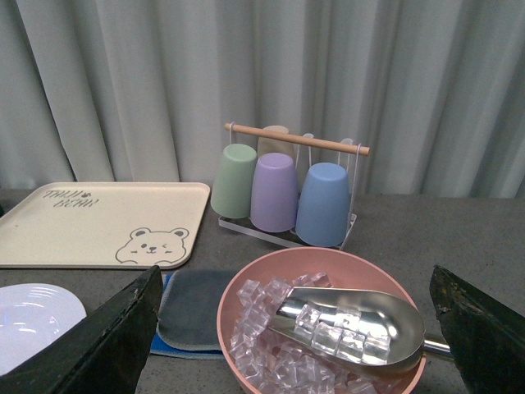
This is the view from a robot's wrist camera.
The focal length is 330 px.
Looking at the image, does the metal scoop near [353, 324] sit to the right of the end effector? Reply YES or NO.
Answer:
YES
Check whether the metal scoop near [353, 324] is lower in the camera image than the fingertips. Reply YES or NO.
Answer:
YES
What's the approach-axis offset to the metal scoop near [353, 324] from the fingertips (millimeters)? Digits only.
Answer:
137
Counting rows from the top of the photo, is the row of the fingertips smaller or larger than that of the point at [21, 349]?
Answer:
smaller
